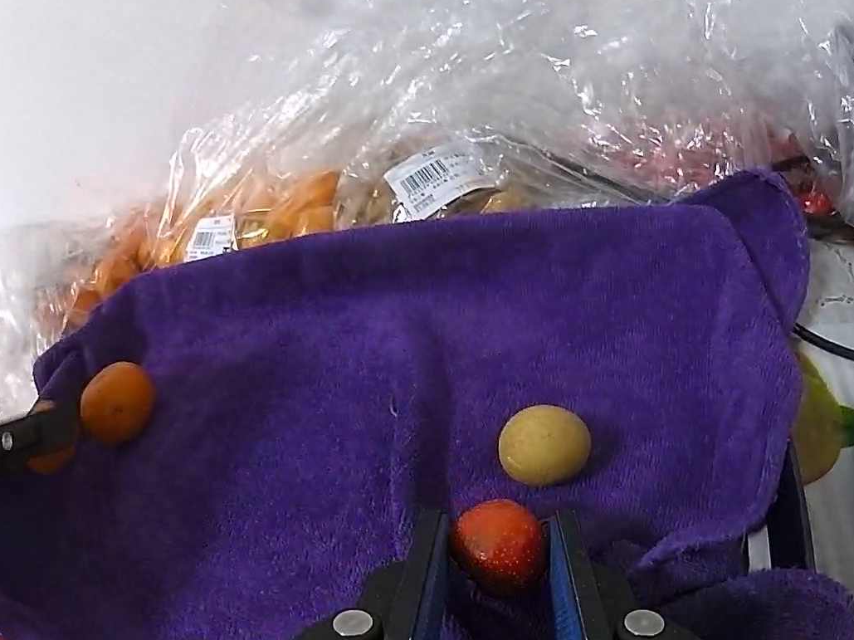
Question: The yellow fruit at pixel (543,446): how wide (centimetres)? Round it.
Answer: ~3 cm

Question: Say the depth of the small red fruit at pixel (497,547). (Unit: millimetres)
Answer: ~111 mm

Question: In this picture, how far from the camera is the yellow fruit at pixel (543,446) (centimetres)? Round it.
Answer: ~14 cm

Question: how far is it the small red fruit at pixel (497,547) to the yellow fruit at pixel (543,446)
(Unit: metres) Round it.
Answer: ~0.04 m

